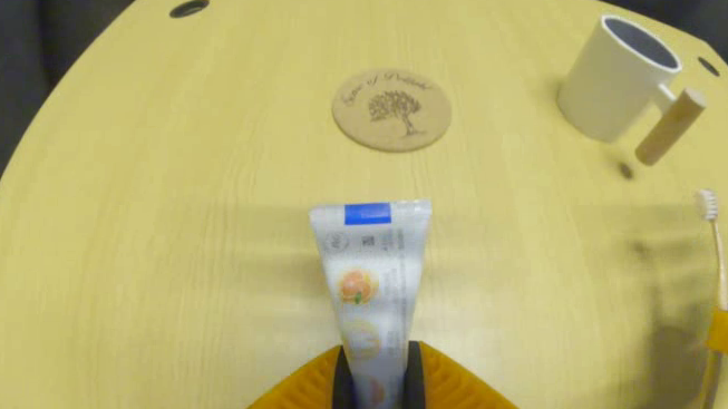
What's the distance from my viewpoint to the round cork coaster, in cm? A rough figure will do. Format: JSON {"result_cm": 28}
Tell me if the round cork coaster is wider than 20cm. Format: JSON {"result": false}
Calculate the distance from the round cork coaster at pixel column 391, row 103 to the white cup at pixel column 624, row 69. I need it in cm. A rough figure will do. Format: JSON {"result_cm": 19}
